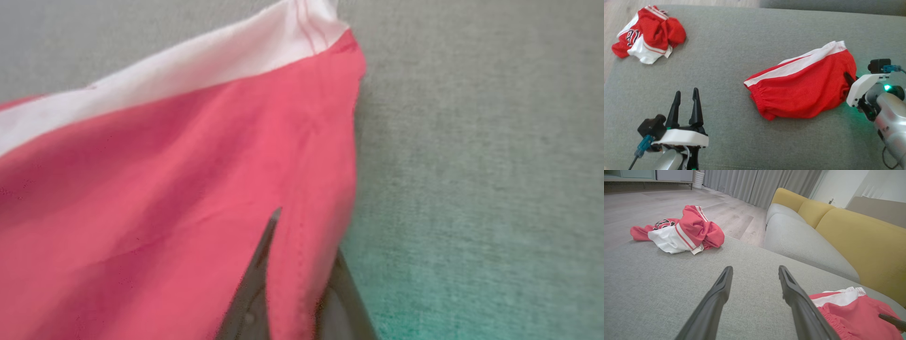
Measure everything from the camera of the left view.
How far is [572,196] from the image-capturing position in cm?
11.0

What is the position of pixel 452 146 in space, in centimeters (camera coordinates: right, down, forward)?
(5.5, -0.8, 12.4)

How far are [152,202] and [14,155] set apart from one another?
0.061 meters

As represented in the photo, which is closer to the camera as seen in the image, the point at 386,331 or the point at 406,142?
the point at 386,331

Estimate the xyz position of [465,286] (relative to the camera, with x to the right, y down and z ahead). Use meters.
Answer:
(0.050, 0.036, 0.101)

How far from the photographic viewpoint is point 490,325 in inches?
3.76

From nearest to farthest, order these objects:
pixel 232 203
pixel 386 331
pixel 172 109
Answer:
pixel 386 331
pixel 232 203
pixel 172 109

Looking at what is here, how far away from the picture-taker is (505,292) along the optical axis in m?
0.099

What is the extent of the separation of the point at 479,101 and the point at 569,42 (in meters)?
0.052

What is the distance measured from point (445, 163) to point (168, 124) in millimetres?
109

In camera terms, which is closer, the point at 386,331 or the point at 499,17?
the point at 386,331

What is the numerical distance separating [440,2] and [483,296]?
0.135 meters

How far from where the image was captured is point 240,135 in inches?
5.15

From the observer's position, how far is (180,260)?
0.110 meters

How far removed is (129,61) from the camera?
17.3cm

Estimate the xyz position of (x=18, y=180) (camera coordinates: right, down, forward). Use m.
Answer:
(-0.111, 0.004, 0.125)

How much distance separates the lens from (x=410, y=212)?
0.114m

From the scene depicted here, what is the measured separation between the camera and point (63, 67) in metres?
0.180

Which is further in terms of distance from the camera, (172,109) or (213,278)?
(172,109)

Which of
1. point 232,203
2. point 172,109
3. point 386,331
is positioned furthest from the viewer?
point 172,109

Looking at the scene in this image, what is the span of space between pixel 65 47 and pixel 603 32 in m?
0.269

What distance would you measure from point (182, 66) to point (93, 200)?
6.5 cm

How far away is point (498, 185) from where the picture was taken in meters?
0.115
